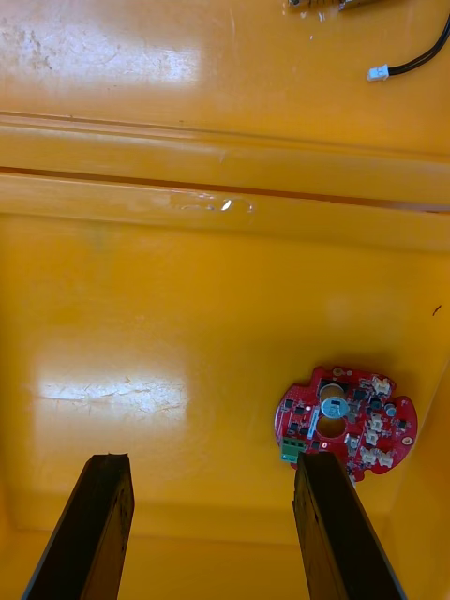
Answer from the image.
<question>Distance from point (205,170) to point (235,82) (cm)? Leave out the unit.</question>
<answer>7.6</answer>
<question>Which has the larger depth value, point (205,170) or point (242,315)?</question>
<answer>point (242,315)</answer>
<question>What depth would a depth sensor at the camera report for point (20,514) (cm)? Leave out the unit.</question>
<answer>29.4</answer>
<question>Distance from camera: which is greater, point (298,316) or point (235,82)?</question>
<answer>point (298,316)</answer>
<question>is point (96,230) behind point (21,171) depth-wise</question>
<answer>yes</answer>
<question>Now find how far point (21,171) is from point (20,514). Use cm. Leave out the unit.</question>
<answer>28.8</answer>
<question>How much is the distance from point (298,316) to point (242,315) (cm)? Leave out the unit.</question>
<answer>3.4</answer>
